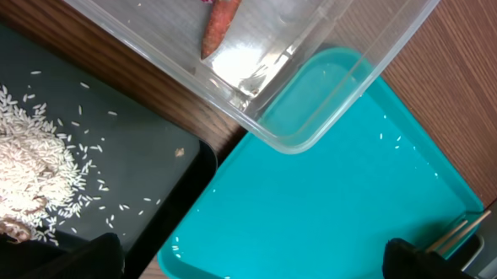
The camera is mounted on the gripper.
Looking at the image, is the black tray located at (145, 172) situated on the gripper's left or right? Left
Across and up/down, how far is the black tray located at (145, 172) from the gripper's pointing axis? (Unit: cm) Left: 10.1 cm / down: 5.7 cm
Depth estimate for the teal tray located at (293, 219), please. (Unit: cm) 33.1 cm
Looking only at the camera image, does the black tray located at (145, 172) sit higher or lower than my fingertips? Higher
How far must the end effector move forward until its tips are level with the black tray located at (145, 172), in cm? 14.9 cm
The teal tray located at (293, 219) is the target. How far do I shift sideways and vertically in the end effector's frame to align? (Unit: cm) Right: 4.7 cm / down: 14.7 cm
